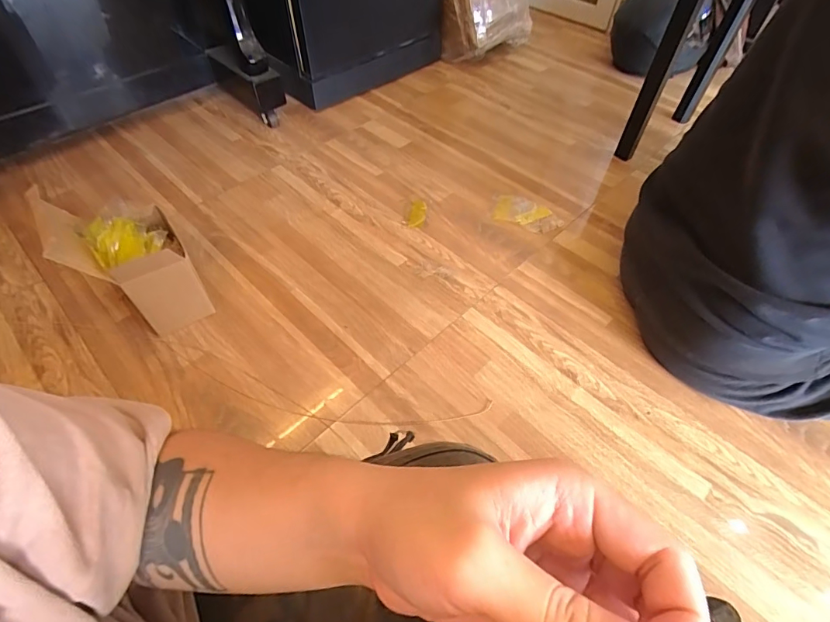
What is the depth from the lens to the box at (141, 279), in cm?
69.7
